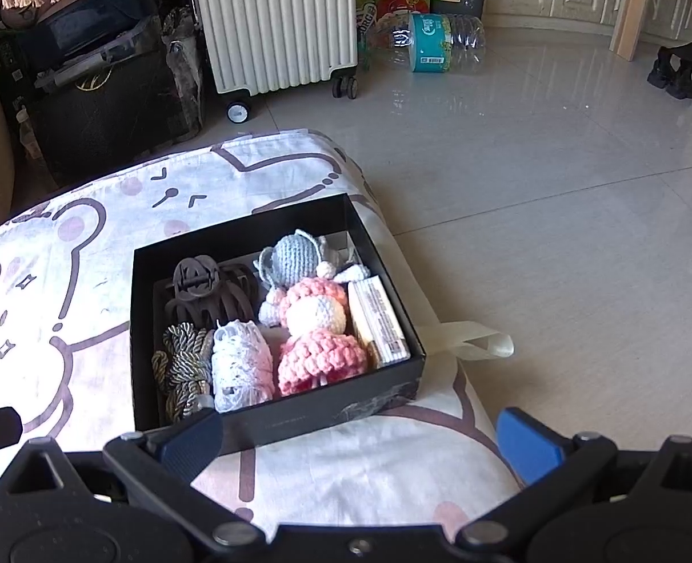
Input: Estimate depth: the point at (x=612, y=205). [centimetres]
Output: roughly 73.3 cm
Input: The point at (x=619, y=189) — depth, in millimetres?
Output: roughly 764 mm
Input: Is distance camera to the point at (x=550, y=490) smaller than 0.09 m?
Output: yes
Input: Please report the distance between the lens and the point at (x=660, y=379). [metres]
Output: roughly 0.493 m
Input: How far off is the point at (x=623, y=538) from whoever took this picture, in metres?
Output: roughly 0.044 m
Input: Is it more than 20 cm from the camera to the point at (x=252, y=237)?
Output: yes
